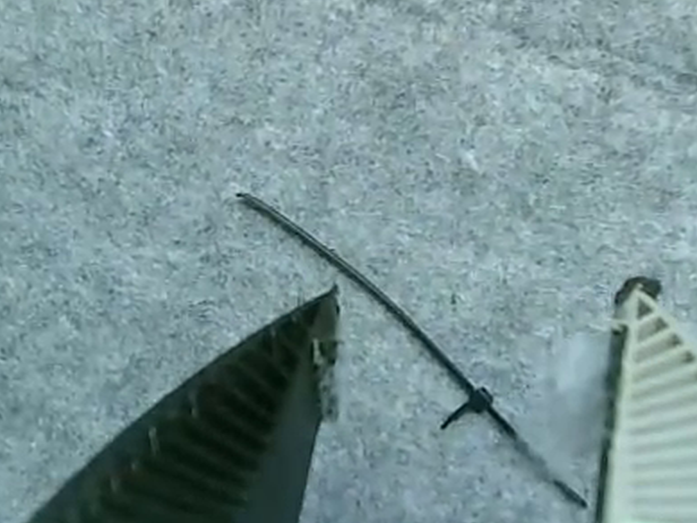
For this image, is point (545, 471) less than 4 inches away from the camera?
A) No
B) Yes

A) No

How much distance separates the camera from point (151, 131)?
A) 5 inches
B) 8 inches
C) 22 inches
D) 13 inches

B) 8 inches

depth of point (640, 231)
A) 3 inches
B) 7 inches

B) 7 inches

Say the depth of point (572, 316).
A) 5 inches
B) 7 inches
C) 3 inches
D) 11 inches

B) 7 inches

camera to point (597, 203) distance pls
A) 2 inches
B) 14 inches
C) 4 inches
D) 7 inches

D) 7 inches

